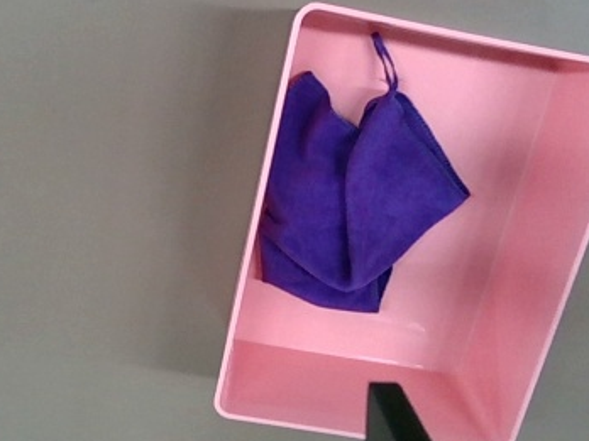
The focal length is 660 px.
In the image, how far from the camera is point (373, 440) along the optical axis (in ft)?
0.484

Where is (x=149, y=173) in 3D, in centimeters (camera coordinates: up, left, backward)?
(4.0, 12.3, -54.7)

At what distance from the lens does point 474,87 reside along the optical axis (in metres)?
0.548

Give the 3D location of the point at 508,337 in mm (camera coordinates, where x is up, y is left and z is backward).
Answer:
(-96, -177, -580)

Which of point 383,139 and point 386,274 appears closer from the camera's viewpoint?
point 383,139

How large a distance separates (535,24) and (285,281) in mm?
295

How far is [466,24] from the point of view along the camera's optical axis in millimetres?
528

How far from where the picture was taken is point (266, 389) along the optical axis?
0.563m

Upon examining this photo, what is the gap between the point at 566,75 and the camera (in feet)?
1.779

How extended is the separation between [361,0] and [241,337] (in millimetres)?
316

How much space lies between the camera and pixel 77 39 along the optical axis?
499 millimetres

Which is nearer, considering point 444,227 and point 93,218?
point 93,218

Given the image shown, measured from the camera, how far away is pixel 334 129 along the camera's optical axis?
1.744 feet

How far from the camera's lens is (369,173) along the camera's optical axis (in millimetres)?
538

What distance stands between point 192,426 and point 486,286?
306 millimetres

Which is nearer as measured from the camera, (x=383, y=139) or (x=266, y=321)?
(x=383, y=139)

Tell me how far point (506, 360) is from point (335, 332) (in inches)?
5.73
